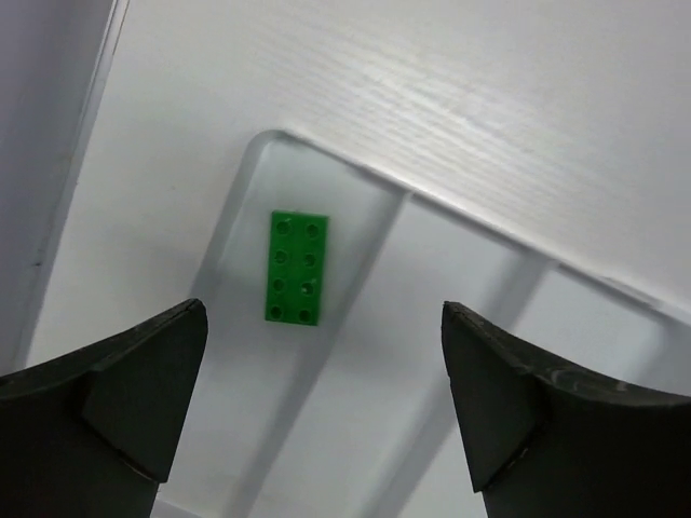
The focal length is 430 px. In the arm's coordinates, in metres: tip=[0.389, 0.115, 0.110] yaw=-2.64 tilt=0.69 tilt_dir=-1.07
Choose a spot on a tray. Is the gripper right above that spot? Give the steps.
Tray: at (324, 314)
Going straight down, the gripper lands at: (329, 259)
Gap right in the image: about -0.002 m
Gap up in the image: about -0.033 m
Image right, in the arm's axes = (cos(yaw), sin(yaw)) = (cos(-2.64), sin(-2.64)) = (-0.877, -0.481)
Image up, in the arm's axes = (-sin(yaw), cos(yaw)) = (0.481, -0.877)
Move = gap right * image right + gap up * image up = -0.002 * (-0.877, -0.481) + (-0.033) * (0.481, -0.877) = (-0.014, 0.030) m
Target = tip + move = (0.389, 0.115) + (-0.014, 0.030) = (0.375, 0.145) m
Length of the move = sqrt((-0.014)^2 + 0.030^2) = 0.033 m
Lined up (within 0.02 m)? 0.033 >= 0.02, so no
